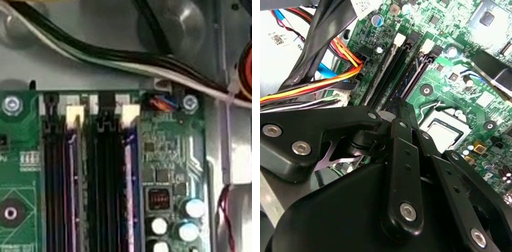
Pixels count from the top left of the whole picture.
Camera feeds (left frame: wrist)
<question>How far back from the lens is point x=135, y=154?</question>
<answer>190 mm</answer>
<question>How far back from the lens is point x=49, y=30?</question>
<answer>204 mm</answer>
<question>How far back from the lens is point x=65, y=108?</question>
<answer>206 mm</answer>
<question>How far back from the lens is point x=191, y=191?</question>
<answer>211 mm</answer>
